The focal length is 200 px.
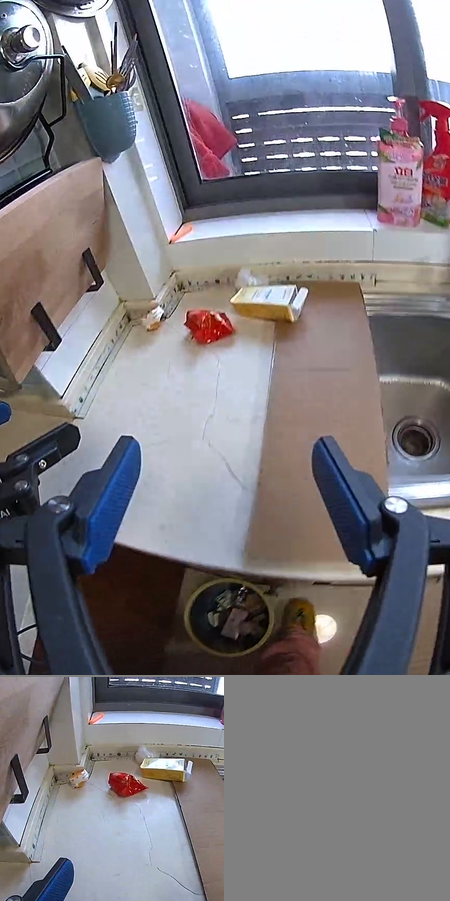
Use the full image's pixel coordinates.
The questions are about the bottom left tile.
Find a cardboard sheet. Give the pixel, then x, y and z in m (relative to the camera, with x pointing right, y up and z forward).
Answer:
(214,826), at (0.231, -0.084, 0.396)

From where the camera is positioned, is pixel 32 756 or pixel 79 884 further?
pixel 32 756

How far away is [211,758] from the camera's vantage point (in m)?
0.616

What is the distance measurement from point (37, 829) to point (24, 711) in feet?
0.881

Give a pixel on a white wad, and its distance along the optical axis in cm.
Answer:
[143, 751], 56.9 cm

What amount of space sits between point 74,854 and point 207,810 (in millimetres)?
323

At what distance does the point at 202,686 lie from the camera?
2.065ft

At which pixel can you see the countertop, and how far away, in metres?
(115,861), 0.363 metres

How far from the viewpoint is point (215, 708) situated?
24.73 inches

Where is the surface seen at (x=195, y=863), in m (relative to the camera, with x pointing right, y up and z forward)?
(0.162, -0.147, 0.342)

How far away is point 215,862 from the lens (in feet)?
1.081

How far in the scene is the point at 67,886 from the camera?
0.104 metres

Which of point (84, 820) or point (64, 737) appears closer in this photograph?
point (84, 820)

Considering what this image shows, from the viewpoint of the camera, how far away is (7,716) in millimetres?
189

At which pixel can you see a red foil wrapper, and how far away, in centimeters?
(126, 784), 47.8 centimeters

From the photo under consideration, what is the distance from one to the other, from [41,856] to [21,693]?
1.015ft

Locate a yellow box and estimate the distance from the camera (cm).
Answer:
(163,769), 50.0 cm

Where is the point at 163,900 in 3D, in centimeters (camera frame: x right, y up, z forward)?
(8.4, -19.3, 29.5)

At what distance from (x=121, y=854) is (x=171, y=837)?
11.2cm

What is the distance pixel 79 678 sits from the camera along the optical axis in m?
0.471

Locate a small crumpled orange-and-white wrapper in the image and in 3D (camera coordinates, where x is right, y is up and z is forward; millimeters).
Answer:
[78, 779], at (-86, 26, 501)

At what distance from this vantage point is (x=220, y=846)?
1.162 feet

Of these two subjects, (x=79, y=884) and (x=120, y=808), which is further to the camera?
(x=120, y=808)
